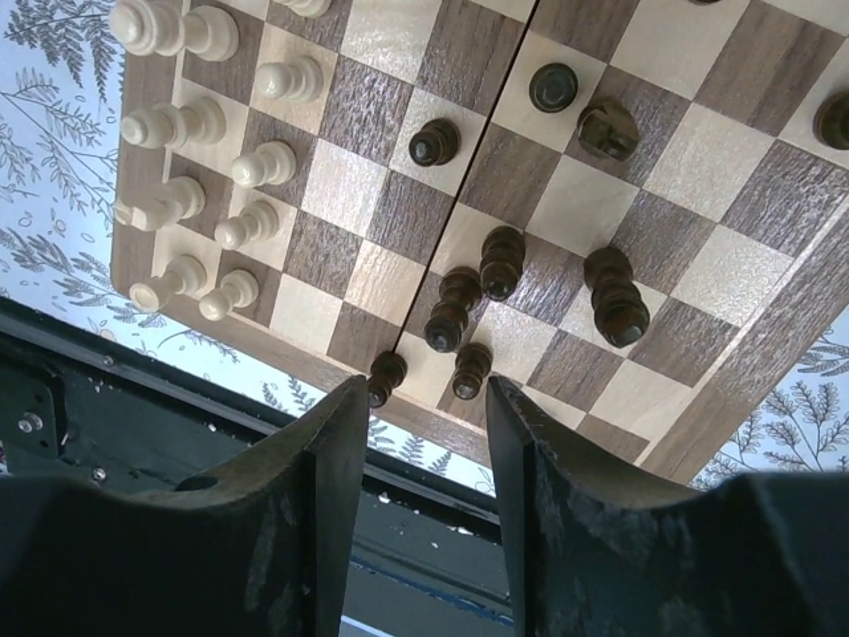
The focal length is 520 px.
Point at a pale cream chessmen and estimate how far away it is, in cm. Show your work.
Location: (236, 291)
Opposite edges: (199, 309), (255, 280)
Span in the image = sqrt((255 - 199)**2 + (309 - 280)**2) = 63 px
Physical span ~ 2.8 cm
Distance = focal length * physical span / span in the image = 520 * 2.8 / 63 = 23.1 cm
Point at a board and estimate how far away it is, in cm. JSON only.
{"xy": [723, 211], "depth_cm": 17.8}
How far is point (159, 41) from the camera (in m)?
0.156
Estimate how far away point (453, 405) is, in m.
0.238
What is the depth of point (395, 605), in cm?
34.5
